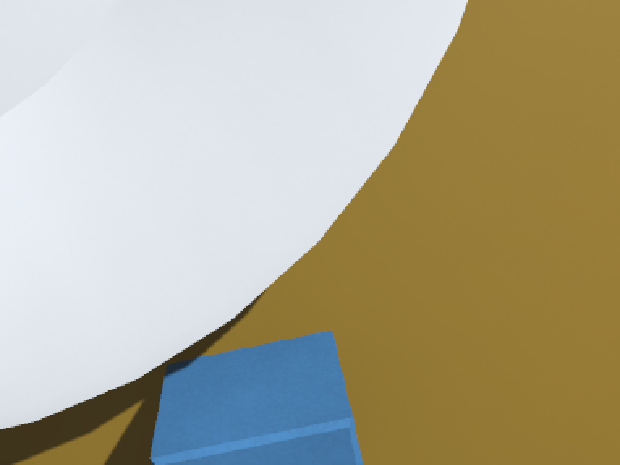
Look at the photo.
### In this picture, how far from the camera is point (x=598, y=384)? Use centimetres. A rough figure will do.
16

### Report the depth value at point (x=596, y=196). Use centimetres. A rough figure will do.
15

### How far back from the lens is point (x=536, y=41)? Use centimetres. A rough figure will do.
14

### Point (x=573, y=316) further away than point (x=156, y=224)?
yes

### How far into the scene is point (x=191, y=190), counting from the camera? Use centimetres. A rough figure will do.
13

